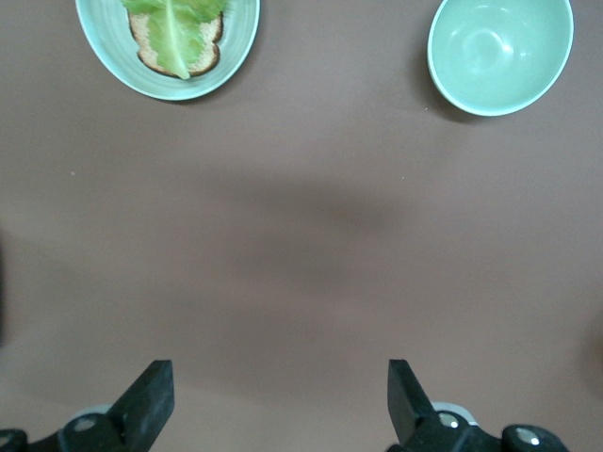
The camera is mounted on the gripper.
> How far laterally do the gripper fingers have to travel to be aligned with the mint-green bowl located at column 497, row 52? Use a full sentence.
Relative to the jaws, the side-to-side position of the mint-green bowl located at column 497, row 52 is 21.5 cm right.
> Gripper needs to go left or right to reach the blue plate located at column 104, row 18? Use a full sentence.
In this image, the blue plate located at column 104, row 18 sits on the gripper's left.
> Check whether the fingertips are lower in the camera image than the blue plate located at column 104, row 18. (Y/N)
Y.
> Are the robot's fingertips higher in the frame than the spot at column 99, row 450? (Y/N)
Y.
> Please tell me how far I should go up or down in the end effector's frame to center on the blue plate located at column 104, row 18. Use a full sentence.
The TCP, moving up or down in the end effector's frame to center on the blue plate located at column 104, row 18, needs to go 27.6 cm up.
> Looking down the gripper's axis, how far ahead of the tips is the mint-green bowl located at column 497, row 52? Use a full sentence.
Looking down the gripper's axis, the fingertips are behind the mint-green bowl located at column 497, row 52 by 24.2 cm.
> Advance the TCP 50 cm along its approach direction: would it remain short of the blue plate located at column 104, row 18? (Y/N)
N.
